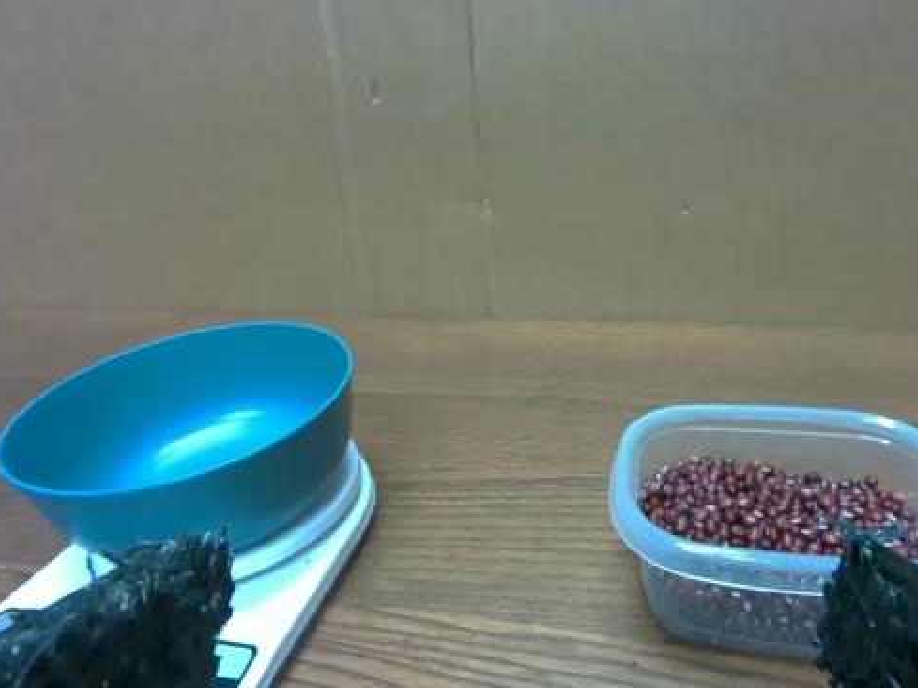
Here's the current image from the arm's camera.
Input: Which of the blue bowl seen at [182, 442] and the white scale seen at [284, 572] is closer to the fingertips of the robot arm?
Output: The white scale.
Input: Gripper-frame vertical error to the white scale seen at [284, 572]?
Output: Down 166 mm.
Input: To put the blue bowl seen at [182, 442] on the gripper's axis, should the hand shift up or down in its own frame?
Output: Down.
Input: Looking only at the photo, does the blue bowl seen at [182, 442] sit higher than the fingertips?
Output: Yes.
